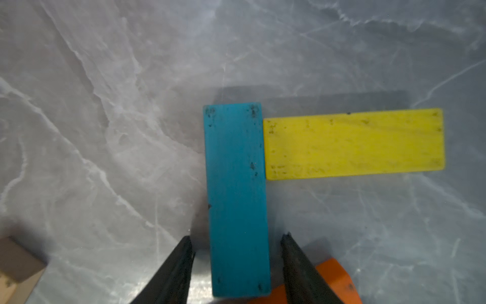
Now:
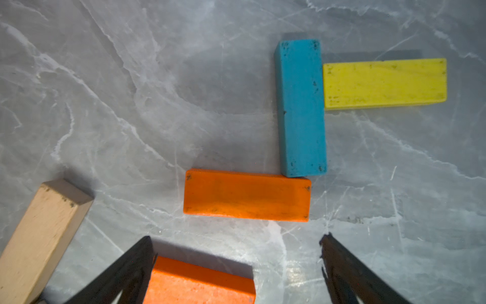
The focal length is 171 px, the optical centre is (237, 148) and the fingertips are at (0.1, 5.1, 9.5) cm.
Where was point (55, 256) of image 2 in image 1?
out of view
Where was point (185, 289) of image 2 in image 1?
out of view
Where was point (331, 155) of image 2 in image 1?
[369, 220]
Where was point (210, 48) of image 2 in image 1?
[207, 71]
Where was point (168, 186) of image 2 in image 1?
[145, 252]
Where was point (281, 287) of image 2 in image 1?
out of view
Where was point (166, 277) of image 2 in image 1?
out of view
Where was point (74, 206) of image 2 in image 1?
[11, 286]
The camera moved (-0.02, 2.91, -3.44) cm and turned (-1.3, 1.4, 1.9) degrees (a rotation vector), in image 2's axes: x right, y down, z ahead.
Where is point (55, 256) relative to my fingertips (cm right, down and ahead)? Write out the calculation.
Match in image 1: out of view, so can't triangulate
Depth: about 12.5 cm
Right of the camera: about -13.4 cm
Down from the camera: about 7.4 cm
Offset = (right, down, depth) - fingertips = (-13.4, 7.4, 12.5) - (0.1, 5.1, 9.5) = (-13.5, 2.3, 3.0) cm
Would closing now pinch that exact spot? no
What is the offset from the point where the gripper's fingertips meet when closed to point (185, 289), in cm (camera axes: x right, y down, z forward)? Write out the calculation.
Match in image 1: out of view, so can't triangulate
Depth: about 12.3 cm
Right of the camera: about -3.8 cm
Down from the camera: about 9.5 cm
Offset = (right, down, depth) - fingertips = (-3.8, 9.5, 12.3) - (0.1, 5.1, 9.5) = (-3.9, 4.4, 2.8) cm
Would closing now pinch that exact spot? no
